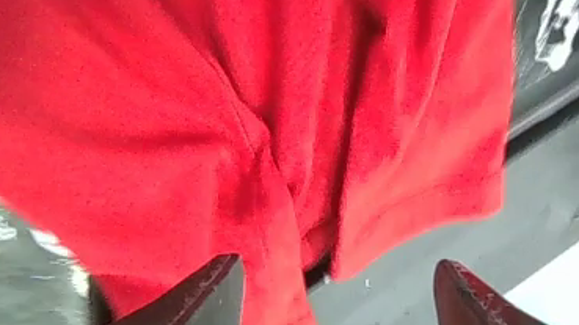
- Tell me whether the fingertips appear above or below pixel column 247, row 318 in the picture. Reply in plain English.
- The fingertips appear above pixel column 247, row 318 in the picture.
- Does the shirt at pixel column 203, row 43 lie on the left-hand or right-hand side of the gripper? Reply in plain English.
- Left!
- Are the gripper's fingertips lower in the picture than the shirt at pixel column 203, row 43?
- Yes.
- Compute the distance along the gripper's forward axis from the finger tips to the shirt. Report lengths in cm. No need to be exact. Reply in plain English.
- About 9 centimetres, forward only.
